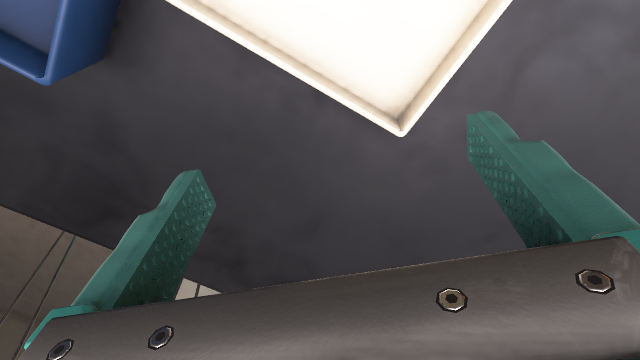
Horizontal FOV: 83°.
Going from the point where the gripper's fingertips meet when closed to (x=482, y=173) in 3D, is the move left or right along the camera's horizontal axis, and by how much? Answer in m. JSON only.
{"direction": "right", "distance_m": 0.055}

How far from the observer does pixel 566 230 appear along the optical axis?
80mm

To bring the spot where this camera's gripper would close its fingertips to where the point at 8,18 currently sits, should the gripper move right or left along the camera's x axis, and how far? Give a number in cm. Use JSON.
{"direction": "left", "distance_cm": 15.5}

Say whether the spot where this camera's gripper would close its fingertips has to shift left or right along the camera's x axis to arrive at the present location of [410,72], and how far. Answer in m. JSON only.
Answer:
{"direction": "right", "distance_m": 0.048}

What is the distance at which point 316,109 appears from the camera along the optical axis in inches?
9.04

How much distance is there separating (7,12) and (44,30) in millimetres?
17

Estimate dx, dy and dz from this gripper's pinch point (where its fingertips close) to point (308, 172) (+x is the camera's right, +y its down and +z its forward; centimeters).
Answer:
(-1.3, 0.2, 10.2)

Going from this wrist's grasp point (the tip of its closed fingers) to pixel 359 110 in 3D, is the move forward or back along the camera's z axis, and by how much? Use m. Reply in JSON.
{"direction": "forward", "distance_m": 0.053}

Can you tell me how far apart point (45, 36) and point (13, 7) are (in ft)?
0.053

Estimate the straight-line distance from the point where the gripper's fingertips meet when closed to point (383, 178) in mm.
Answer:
111

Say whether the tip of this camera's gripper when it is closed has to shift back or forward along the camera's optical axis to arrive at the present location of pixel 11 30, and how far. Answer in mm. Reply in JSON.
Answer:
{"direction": "forward", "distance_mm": 25}

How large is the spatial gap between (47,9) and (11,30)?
0.027 m

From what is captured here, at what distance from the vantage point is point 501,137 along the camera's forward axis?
118mm

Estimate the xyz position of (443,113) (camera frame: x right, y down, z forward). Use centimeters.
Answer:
(7.8, -4.2, 22.8)

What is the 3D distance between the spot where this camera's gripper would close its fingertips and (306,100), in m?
0.087

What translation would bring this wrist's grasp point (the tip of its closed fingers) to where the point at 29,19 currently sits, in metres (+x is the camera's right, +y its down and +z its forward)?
(-0.144, -0.070, 0.020)

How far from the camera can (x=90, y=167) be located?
0.848ft

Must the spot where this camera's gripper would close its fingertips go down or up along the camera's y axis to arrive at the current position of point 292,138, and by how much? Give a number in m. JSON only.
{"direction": "up", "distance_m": 0.021}

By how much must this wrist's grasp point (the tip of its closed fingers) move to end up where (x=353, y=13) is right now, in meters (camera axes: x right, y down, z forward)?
(0.014, -0.083, 0.043)

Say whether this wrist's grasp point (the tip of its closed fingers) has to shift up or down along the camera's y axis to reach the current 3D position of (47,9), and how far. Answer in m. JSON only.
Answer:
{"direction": "up", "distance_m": 0.073}
